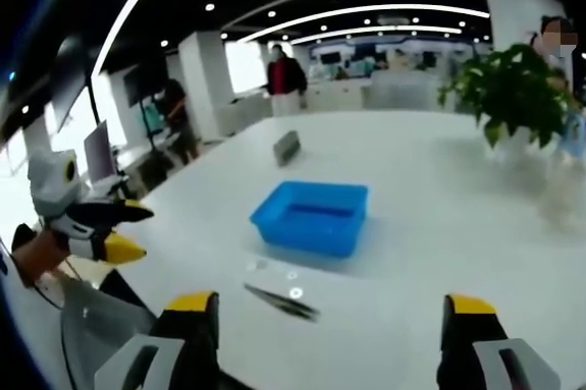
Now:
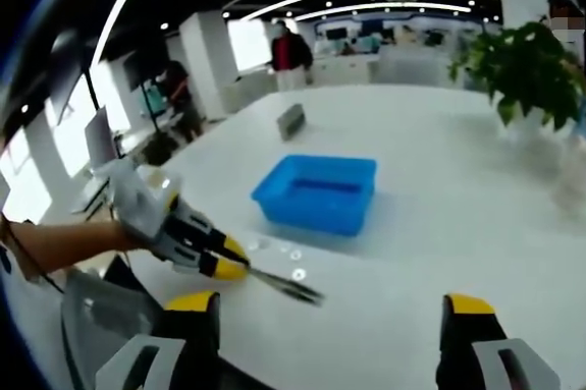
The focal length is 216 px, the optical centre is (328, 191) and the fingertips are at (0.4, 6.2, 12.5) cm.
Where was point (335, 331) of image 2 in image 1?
[331, 344]
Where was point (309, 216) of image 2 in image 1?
[305, 239]
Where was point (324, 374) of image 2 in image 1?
[321, 383]
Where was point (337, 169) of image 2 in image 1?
[331, 195]
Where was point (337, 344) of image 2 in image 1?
[333, 356]
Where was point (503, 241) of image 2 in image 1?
[491, 256]
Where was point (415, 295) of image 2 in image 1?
[408, 310]
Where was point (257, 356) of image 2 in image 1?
[255, 366]
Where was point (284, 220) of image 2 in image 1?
[281, 243]
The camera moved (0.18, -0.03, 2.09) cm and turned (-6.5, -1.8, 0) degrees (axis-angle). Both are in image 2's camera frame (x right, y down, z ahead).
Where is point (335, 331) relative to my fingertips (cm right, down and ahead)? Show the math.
Same point in image 1: (331, 344)
Lens distortion: too large to triangulate
Depth by eye ≈ 19.4 cm
Right of the camera ≈ 0.7 cm
Down from the camera ≈ 14.9 cm
Offset = (right, down, depth) - fingertips = (0.7, 14.9, 19.4) - (0.4, 6.2, 12.5) = (0.3, 8.7, 6.9) cm
Would the fingertips close on that exact spot? no
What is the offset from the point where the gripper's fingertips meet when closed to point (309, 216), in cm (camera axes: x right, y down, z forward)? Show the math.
Same point in image 1: (305, 239)
Lens distortion: small
Corrected for the turn = (305, 239) rotated by (6.5, 1.8, 0) degrees = (312, 214)
Shift in x = 312 - 309 = 3 px, too small to triangulate
Depth by eye ≈ 29.3 cm
Right of the camera ≈ -2.7 cm
Down from the camera ≈ 3.5 cm
Offset = (right, down, depth) - fingertips = (-2.7, 3.5, 29.3) - (0.4, 6.2, 12.5) = (-3.1, -2.7, 16.8) cm
Would the fingertips close on that exact spot? no
